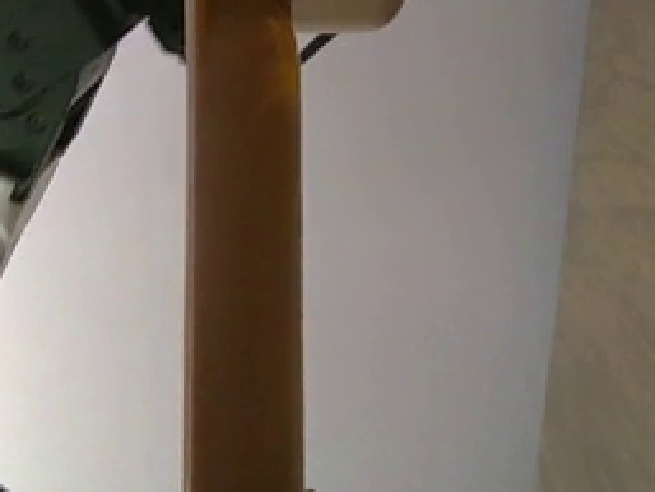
Next, the distance between the surface at (531,82) and the surface at (447,70). Report lengths in mm. Format: JSON
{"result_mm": 57}

Next, the distance between the surface at (123,434) and the surface at (587,421). Report lengths in mm. Format: JSON
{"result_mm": 358}

Next, the distance between the surface at (590,355) and the surface at (526,386). Report lengths in mm. Format: JSON
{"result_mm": 178}

Depth estimate for the surface at (526,386), please. Report lengths in mm. Format: JSON
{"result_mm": 755}

Estimate the camera's range to the surface at (590,355). Report lengths in mm. Format: JSON
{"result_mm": 582}

The surface at (587,421) and the surface at (123,434): which one is nearer to the camera? Format: JSON
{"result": "surface at (587,421)"}

